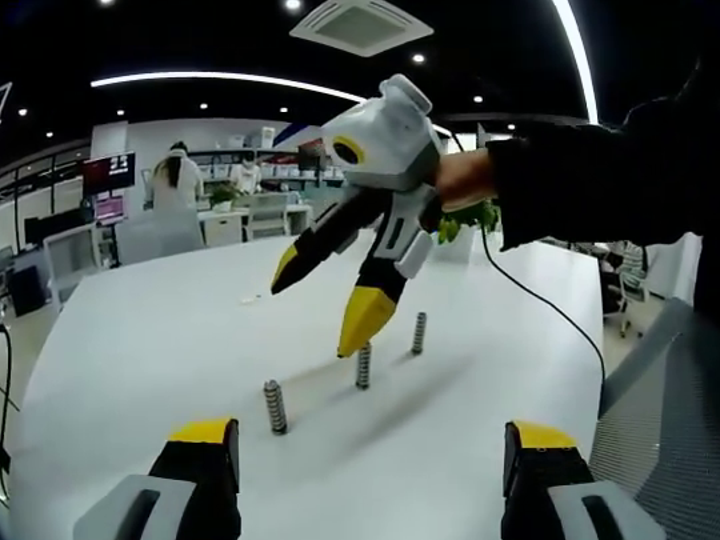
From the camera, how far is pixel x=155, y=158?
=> Approximately 380.4 centimeters
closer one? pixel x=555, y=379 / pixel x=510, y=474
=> Pixel x=510, y=474
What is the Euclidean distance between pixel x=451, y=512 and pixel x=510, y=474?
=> Approximately 12.6 centimeters
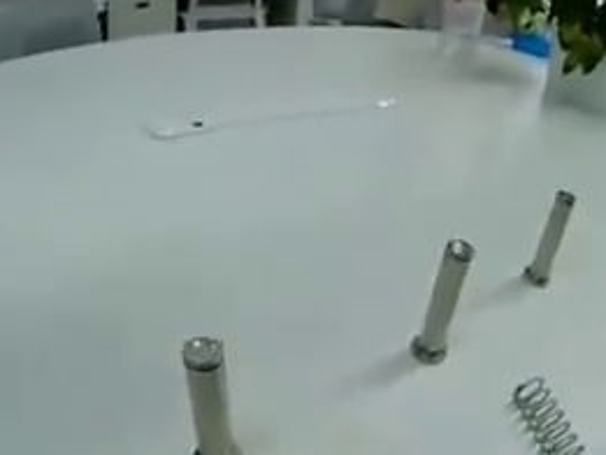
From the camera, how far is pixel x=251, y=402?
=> Approximately 18.5 centimeters
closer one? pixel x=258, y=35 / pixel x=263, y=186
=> Pixel x=263, y=186
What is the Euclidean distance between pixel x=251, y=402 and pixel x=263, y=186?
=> Approximately 19.2 centimeters
